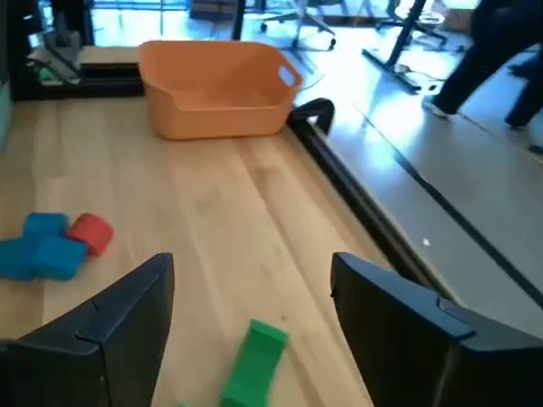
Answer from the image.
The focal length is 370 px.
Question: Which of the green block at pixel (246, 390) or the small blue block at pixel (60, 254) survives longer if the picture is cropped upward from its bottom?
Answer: the small blue block

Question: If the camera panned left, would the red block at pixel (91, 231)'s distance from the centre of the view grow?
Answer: no

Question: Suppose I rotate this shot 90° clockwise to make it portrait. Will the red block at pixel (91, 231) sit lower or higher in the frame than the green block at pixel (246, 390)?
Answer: higher

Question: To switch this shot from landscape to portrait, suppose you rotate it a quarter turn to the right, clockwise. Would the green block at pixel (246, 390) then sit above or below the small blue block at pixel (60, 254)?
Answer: below

